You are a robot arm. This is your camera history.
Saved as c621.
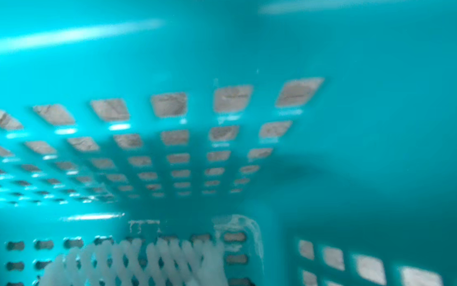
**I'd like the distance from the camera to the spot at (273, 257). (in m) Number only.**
0.130

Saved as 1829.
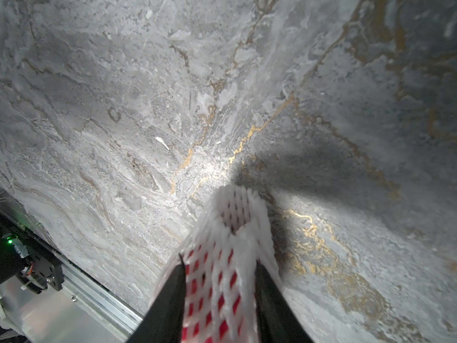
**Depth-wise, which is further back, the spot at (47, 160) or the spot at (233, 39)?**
spot at (47, 160)

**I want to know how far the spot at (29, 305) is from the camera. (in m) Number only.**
0.458

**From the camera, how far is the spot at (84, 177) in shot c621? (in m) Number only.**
0.084

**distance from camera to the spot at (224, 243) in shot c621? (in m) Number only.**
0.127

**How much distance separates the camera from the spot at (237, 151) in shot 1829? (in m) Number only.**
0.127

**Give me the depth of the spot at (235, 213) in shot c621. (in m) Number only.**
0.129

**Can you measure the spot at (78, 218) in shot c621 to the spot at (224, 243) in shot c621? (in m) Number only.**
0.069

